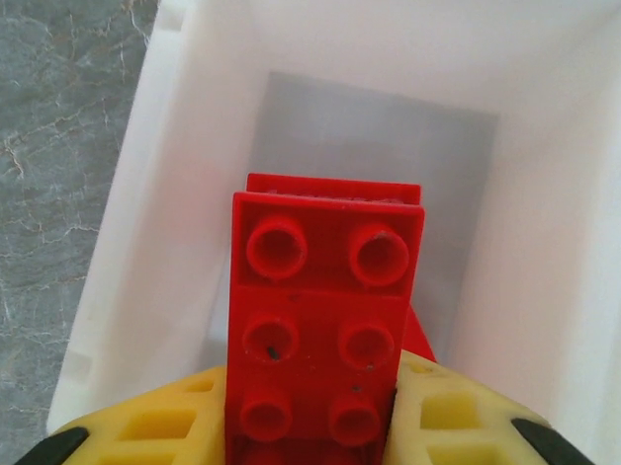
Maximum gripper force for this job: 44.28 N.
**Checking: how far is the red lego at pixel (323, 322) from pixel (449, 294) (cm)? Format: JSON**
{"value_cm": 10.9}

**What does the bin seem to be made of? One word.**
Plastic

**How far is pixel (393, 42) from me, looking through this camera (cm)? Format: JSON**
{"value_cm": 13.4}

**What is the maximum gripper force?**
The maximum gripper force is 44.28 N.

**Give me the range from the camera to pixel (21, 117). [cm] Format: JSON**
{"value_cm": 18.2}

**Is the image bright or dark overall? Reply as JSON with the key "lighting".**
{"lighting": "bright"}

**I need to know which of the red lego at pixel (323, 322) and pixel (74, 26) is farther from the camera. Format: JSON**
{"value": "pixel (74, 26)"}

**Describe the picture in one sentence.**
Yellow gripper fingers hold a red toy brick with round studs above a whitish bin, with a grey, veined surface to the left.

